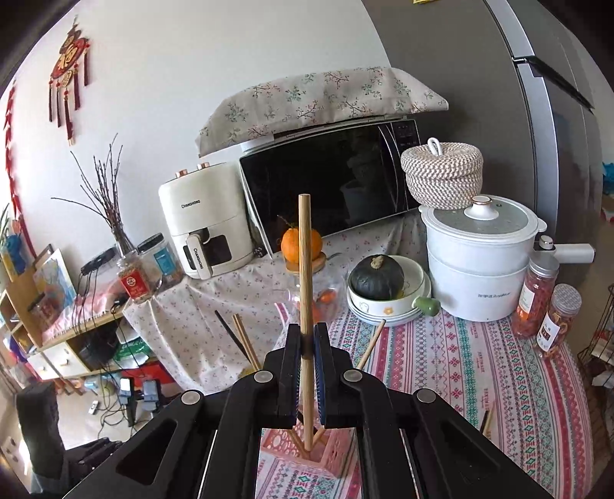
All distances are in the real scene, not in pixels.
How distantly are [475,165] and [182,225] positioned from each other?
0.65 meters

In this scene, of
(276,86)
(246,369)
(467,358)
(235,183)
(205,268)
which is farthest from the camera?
(246,369)

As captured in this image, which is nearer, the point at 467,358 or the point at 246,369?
the point at 467,358

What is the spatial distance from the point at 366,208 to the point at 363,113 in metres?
0.23

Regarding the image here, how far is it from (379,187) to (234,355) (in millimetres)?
618

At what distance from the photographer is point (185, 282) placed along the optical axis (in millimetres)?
610

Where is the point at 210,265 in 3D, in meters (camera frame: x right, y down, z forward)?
(-0.243, -0.010, 0.553)

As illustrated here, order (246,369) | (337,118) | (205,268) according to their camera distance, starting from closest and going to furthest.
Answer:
(337,118) → (205,268) → (246,369)

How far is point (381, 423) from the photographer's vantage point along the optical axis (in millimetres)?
53

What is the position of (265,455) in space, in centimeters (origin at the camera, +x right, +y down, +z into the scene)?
(-6.2, 26.6, 25.9)

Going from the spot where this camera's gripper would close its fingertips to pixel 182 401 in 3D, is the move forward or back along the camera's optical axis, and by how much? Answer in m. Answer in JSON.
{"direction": "back", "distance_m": 0.068}

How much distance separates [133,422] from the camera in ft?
2.01

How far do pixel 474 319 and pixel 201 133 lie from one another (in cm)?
60.8

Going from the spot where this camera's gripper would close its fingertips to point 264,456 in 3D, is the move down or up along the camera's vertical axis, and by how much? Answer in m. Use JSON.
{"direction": "down", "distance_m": 0.231}

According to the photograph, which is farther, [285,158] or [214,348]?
[214,348]

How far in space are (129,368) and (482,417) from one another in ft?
3.37

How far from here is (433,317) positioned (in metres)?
0.40

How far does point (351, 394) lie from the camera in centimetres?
7.2

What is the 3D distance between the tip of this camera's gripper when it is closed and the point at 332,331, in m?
0.33

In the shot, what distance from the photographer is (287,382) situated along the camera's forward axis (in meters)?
0.08

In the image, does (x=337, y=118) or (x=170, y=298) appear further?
(x=170, y=298)

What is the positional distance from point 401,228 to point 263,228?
378mm

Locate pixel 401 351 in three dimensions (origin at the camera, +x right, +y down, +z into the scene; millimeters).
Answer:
(158, 139, 362)

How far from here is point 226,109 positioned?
37.2cm

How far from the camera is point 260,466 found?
0.796 feet

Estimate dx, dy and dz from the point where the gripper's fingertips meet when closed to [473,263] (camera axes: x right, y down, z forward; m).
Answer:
(0.245, -0.047, 0.161)

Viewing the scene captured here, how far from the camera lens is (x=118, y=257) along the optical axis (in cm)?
76.4
